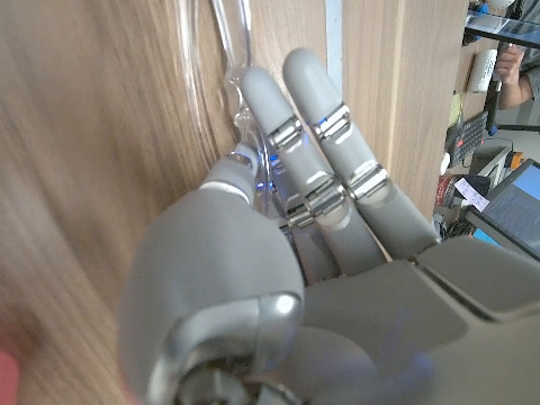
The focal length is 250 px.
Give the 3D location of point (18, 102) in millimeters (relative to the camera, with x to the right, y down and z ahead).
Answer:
(-97, -35, 98)

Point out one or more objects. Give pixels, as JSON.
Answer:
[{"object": "clear glasses", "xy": [228, 45]}]

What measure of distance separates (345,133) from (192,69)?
89 millimetres

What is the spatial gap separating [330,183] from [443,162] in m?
0.83

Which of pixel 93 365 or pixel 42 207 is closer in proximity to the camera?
pixel 42 207

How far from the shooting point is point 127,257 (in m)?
0.14

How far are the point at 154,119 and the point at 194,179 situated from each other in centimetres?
3.6

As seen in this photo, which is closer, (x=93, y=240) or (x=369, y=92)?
(x=93, y=240)

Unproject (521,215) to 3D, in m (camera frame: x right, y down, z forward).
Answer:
(0.600, 0.030, 0.590)

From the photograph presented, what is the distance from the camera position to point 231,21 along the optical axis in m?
0.14

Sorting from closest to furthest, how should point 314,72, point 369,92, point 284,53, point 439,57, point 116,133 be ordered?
point 314,72 → point 116,133 → point 284,53 → point 369,92 → point 439,57

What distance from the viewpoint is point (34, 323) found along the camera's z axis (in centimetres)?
11.6

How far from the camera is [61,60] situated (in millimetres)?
103

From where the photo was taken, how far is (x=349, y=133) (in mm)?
99

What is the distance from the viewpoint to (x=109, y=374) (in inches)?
5.65

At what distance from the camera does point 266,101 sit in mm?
102

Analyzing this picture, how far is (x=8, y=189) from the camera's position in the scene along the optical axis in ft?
0.33

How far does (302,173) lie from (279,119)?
2.2cm
